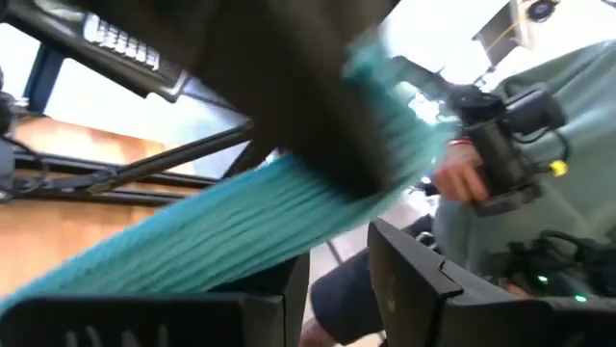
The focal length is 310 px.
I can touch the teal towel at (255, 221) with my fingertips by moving 0.021 m to the left, 0.025 m up and 0.040 m back.
